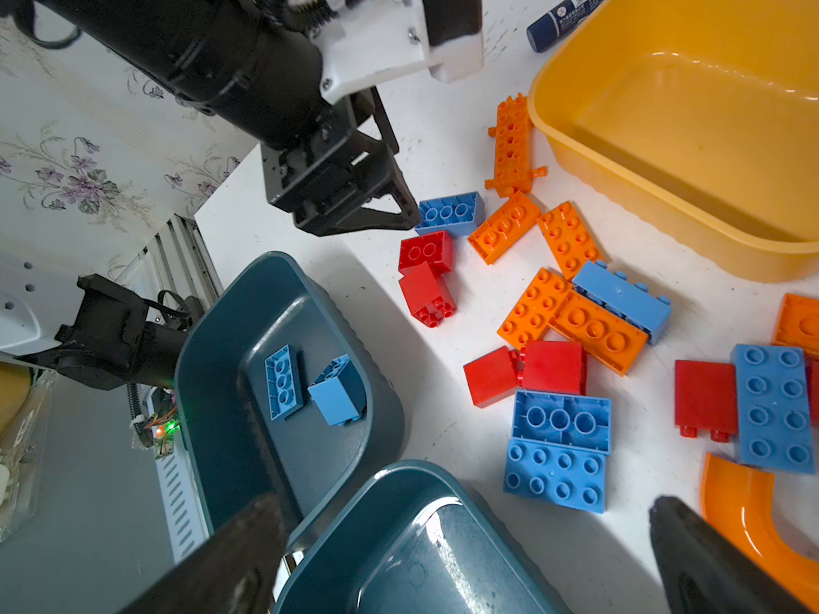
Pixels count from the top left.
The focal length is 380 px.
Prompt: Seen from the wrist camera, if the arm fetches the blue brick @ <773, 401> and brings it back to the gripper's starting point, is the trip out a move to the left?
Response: no

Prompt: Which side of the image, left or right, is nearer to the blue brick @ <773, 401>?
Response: right

